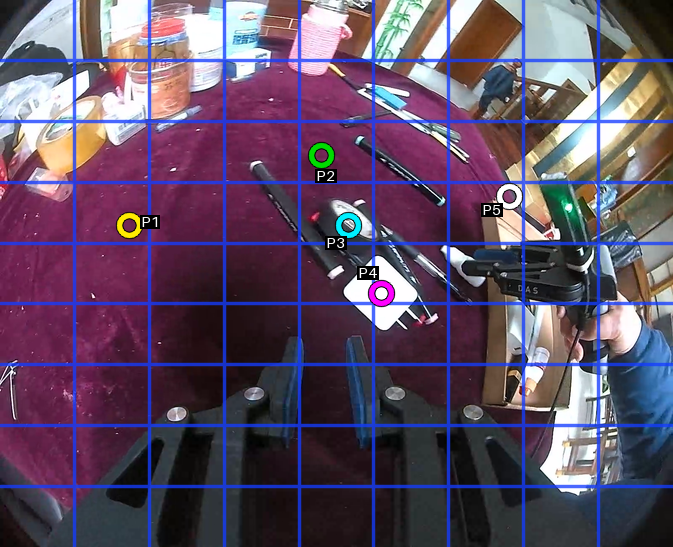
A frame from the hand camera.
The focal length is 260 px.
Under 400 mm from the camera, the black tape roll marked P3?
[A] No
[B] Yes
B
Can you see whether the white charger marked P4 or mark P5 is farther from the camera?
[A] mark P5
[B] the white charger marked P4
A
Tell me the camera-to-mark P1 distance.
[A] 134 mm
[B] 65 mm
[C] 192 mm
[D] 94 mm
C
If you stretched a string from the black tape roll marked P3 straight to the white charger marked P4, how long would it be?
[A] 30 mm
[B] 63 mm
B
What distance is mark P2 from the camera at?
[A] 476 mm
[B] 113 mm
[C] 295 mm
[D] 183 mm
C
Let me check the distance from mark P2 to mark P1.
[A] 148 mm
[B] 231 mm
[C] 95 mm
B
